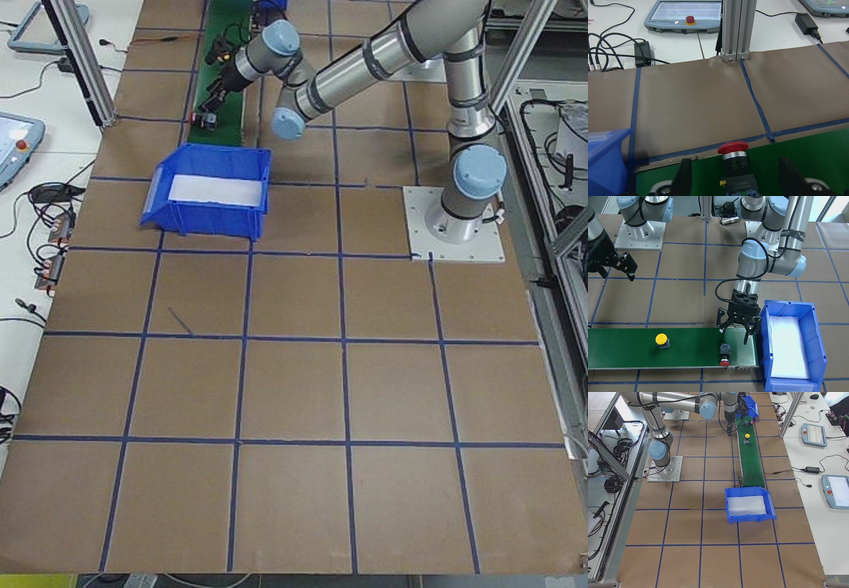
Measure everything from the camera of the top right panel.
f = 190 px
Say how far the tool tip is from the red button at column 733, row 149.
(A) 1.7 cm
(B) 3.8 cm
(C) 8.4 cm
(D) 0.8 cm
(C) 8.4 cm
